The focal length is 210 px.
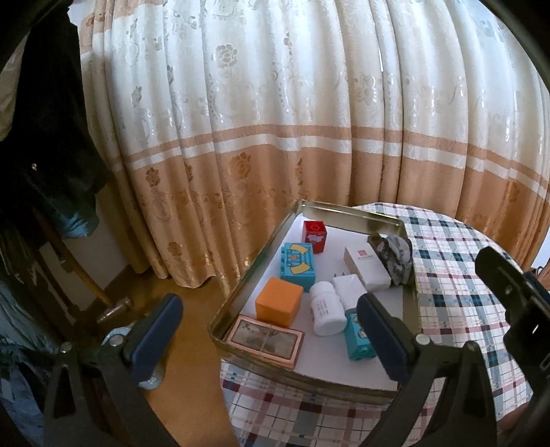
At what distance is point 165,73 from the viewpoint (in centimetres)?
49.0

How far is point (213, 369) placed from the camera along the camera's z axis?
2.301 feet

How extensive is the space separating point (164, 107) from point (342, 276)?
2.511 ft

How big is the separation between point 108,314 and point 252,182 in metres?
0.785

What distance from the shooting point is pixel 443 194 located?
0.389 metres

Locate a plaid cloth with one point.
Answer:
(457, 285)

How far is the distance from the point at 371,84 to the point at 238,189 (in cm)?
47.8

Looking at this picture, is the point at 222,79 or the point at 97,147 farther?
the point at 97,147

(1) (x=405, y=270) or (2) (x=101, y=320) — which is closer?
(1) (x=405, y=270)

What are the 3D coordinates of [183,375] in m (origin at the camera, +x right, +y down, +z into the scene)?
(-0.353, 0.579, 0.670)

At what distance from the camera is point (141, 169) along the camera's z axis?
2.295 feet

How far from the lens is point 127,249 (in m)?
1.024

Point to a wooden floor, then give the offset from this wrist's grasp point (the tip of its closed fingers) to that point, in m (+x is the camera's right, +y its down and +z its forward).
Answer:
[185,344], offset (-0.372, 0.453, 0.663)

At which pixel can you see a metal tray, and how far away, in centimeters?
[347,209], 34.7 centimeters

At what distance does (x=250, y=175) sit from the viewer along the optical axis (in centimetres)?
62.9

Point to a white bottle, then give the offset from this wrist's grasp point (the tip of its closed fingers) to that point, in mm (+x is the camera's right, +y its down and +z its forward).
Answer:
[325,308], offset (57, 38, 64)

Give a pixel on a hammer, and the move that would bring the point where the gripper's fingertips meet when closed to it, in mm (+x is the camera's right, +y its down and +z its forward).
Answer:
(113,310), offset (-639, 275, 523)

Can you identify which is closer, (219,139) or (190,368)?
(219,139)

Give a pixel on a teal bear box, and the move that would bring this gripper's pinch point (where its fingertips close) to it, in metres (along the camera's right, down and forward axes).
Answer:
[357,338], offset (0.081, 0.060, 0.033)

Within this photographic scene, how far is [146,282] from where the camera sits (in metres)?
1.094

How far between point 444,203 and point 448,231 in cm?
11.7

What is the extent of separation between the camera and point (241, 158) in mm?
586

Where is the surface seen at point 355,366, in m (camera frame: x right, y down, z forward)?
(0.087, 0.131, 0.168)
